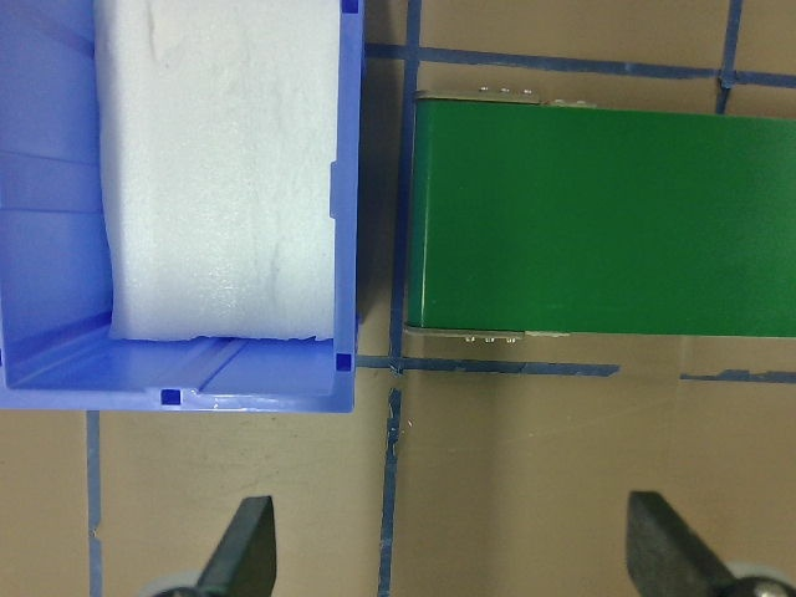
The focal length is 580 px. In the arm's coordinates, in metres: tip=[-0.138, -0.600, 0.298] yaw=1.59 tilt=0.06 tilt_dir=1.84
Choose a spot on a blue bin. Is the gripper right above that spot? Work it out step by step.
Blue bin: at (62, 361)
Spot straight below the gripper: (397, 335)
Error right in the picture ~ -0.216 m
Error up in the picture ~ 0.004 m
Picture right, in the arm's axes = (cos(yaw), sin(yaw)) = (cos(1.59), sin(1.59)) = (-0.019, 1.000)
Picture up, in the arm's axes = (-sin(yaw), cos(yaw)) = (-1.000, -0.019)
Move = error right * picture right + error up * picture up = -0.216 * (-0.019, 1.000) + 0.004 * (-1.000, -0.019) = (0.000, -0.216) m
New position = tip + move = (-0.138, -0.600) + (0.000, -0.216) = (-0.138, -0.816) m
Distance to move = sqrt(0.000**2 + (-0.216)**2) = 0.216 m
Lined up (within 0.02 m)? 0.216 >= 0.02, so no
